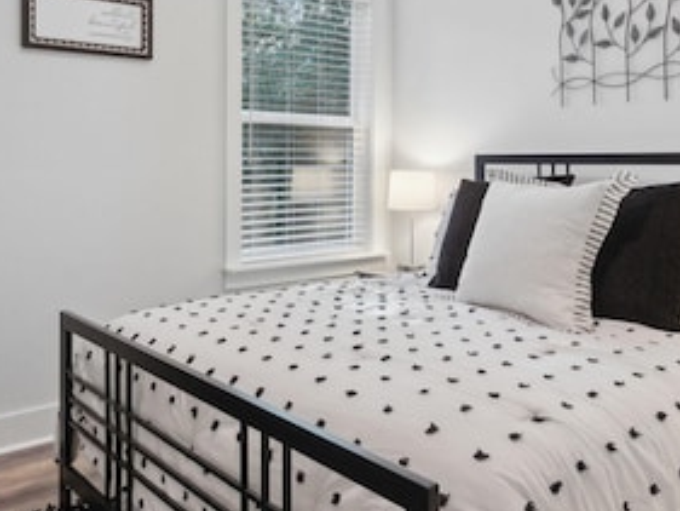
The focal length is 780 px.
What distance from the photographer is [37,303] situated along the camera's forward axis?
303 cm

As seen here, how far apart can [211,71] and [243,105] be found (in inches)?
9.2

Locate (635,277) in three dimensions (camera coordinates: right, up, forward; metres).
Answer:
(0.88, -0.06, 2.38)

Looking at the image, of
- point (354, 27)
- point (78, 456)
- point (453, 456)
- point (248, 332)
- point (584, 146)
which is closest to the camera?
point (453, 456)

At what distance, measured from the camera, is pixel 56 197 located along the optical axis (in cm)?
301

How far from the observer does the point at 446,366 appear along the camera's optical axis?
181 centimetres

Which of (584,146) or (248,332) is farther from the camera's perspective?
(584,146)

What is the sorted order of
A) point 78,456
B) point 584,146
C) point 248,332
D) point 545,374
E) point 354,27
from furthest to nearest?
point 354,27 > point 584,146 > point 78,456 > point 248,332 > point 545,374

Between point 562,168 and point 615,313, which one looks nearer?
point 615,313

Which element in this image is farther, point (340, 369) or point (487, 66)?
point (487, 66)

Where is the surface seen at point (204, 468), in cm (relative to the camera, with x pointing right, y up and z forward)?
(-30, -46, 177)

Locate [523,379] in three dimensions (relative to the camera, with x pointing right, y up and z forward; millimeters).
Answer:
(395, -258, 1745)

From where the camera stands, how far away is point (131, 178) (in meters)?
3.22

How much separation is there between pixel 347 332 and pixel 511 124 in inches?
75.5

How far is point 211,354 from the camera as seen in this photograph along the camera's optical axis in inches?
78.1

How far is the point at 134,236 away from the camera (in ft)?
10.7

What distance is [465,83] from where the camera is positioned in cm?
383

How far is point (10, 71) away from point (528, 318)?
205 cm

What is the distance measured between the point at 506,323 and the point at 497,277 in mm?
189

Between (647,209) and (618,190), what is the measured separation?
0.34 ft

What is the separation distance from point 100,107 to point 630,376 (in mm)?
2230

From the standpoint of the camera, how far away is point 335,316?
2331 millimetres

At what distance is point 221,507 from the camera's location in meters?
1.71
